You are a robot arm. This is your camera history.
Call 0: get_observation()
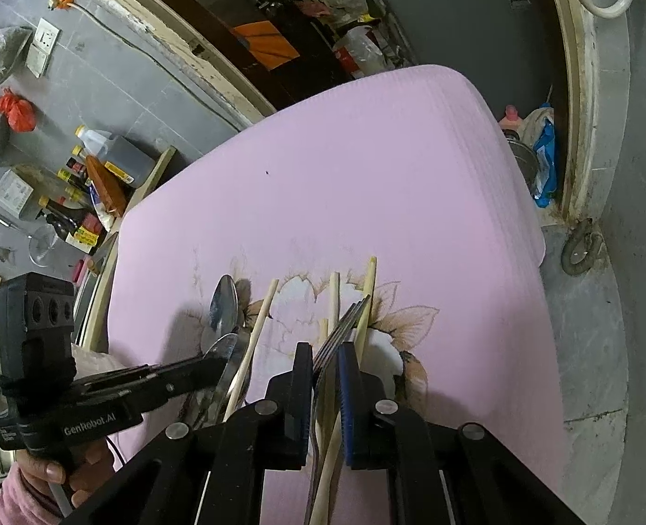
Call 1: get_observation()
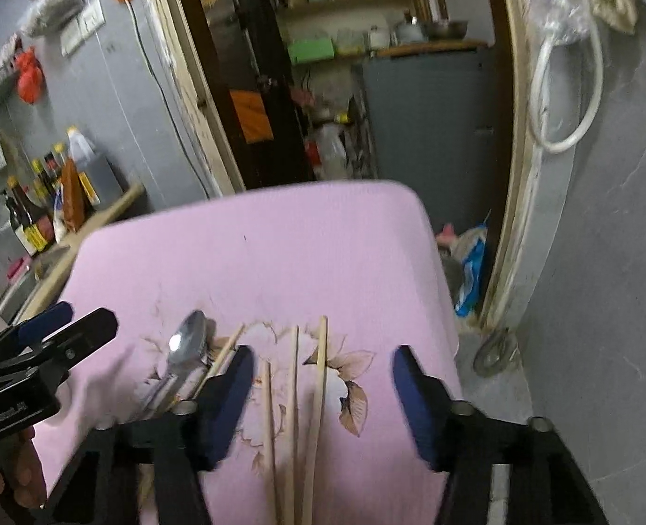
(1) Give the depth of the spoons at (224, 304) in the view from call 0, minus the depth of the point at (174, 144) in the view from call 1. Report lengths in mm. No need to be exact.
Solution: -370mm.
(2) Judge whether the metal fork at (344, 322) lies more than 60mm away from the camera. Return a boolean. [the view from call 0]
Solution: True
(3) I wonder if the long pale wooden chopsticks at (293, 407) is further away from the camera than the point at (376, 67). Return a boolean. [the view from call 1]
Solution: False
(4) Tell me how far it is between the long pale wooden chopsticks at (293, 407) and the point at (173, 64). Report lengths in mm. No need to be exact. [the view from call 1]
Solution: 659mm.
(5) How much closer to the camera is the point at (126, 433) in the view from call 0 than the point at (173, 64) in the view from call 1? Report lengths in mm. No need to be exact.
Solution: 227mm.
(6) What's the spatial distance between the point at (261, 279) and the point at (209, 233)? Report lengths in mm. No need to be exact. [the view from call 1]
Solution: 108mm.
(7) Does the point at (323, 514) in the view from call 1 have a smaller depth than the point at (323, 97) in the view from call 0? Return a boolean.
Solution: True
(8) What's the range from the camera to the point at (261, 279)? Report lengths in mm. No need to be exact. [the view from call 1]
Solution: 250mm.
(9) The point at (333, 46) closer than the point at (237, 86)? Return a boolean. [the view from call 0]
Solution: False
